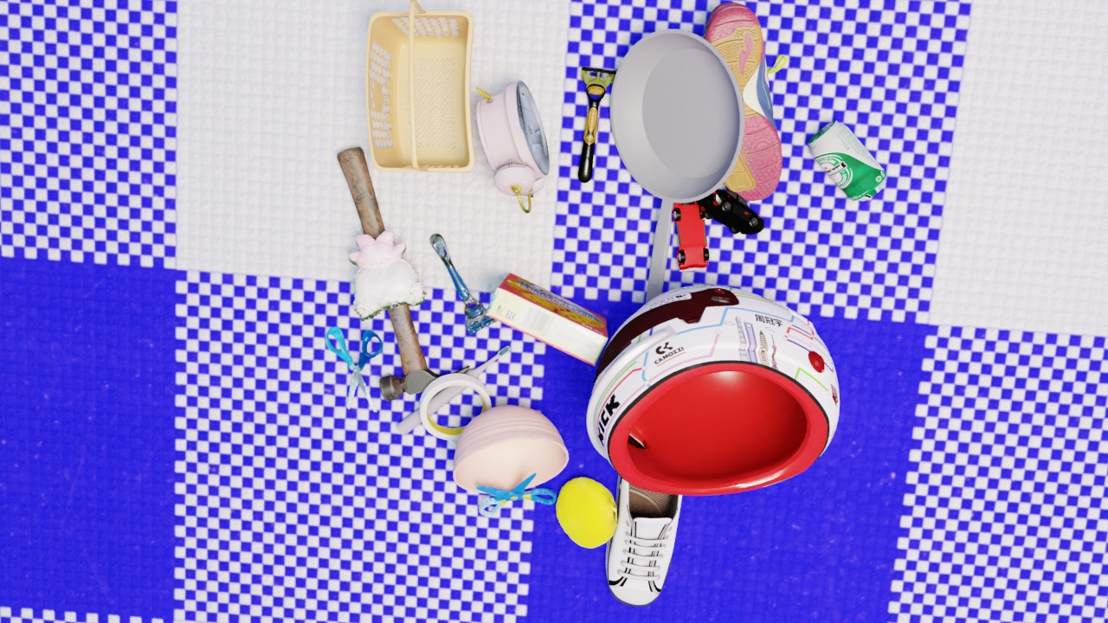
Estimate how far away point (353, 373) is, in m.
1.04
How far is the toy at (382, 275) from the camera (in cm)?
100.6
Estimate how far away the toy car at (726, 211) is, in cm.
100.6
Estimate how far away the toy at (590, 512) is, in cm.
106.0
